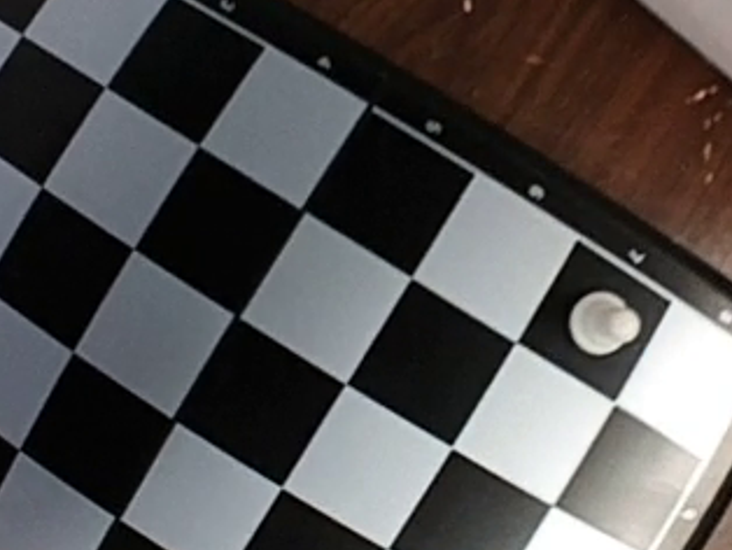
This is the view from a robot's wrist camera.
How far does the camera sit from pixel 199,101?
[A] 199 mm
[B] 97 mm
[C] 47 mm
A
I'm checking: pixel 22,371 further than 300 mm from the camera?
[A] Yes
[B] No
B
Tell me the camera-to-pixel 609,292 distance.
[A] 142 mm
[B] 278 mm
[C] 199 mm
C
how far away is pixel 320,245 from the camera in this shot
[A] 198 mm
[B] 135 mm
A
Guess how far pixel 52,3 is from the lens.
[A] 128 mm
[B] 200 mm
B
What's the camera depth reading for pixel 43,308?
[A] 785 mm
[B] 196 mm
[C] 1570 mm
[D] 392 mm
B
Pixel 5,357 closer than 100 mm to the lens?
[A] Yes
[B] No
B
